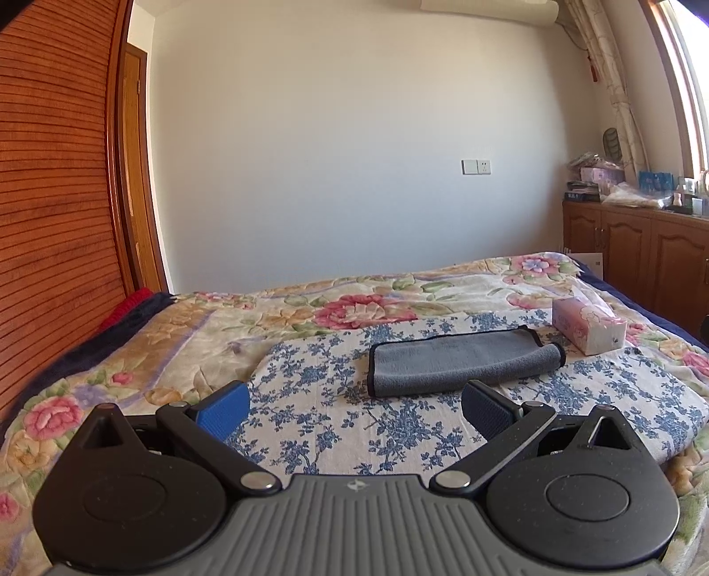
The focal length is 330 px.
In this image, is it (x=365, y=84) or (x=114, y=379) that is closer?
(x=114, y=379)

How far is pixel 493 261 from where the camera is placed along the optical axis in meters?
0.965

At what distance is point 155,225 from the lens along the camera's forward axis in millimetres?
1523

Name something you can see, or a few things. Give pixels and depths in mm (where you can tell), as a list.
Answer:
- gray towel [461, 361]
- blue flower cloth [336, 426]: 347 mm

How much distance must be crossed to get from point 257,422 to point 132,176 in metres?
1.609

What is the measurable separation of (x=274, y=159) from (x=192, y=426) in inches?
64.66

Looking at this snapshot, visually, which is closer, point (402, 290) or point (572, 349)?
point (572, 349)

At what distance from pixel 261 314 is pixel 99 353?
1.366ft

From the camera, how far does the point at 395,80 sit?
4.454 ft

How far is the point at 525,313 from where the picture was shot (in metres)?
0.586

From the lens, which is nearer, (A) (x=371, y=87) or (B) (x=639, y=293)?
(B) (x=639, y=293)

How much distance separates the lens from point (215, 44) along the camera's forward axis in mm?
1254

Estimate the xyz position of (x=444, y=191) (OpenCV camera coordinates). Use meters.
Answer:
(0.426, -0.571, 1.529)

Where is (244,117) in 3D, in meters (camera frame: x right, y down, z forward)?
(-0.577, -0.966, 1.409)

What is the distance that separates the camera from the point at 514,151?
56.91 inches

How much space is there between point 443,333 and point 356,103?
52.99 inches

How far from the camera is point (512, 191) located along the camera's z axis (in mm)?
1511

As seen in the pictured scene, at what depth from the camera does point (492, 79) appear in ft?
4.350
